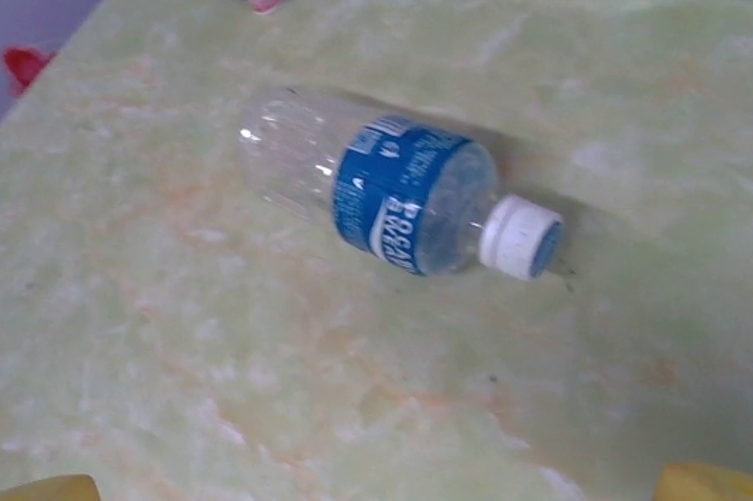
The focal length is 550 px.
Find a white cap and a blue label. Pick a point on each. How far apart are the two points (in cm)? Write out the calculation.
White cap: at (520, 238), depth ≈ 21.0 cm
Blue label: at (391, 167), depth ≈ 22.2 cm
Offset across the image ≈ 5.7 cm
Depth offset = 22.2 - 21.0 = 1.2 cm
Distance = √(offset across the image² + depth offset²) = √(5.7² + 1.2²) = 5.8 cm
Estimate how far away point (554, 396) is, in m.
0.224
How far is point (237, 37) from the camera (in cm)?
40.5
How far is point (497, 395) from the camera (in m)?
0.233
